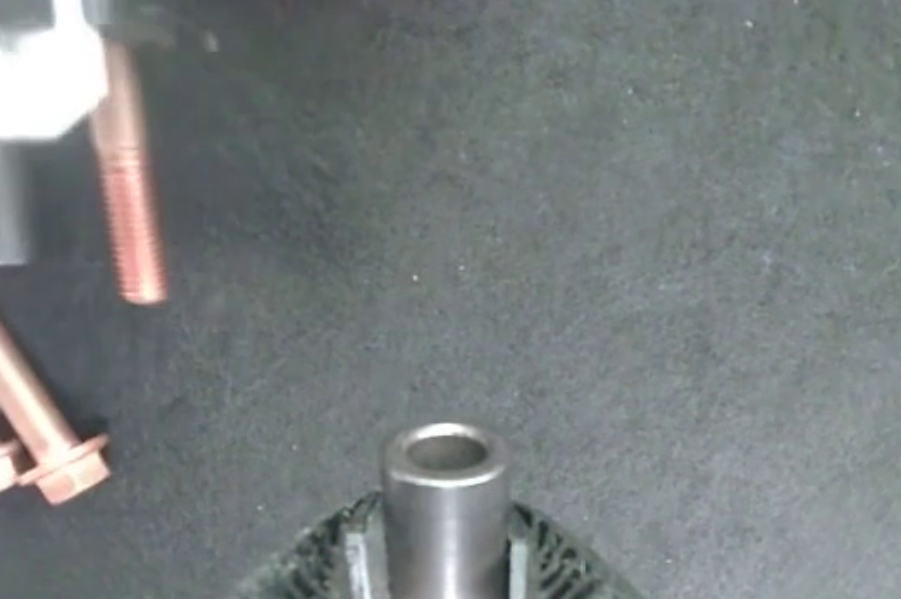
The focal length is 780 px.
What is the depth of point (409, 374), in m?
0.191
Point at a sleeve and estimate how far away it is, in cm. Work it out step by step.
Position in the image: (445, 512)
Opposite edges: (388, 555), (505, 548)
Span in pixels = sqrt((505 - 388)^2 + (555 - 548)^2) = 117 px
Actual span: about 1.8 cm
Distance = focal length * actual span / span in pixels = 780 * 1.8 / 117 = 12.0 cm
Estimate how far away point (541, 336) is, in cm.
18.9
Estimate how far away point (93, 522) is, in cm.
20.0
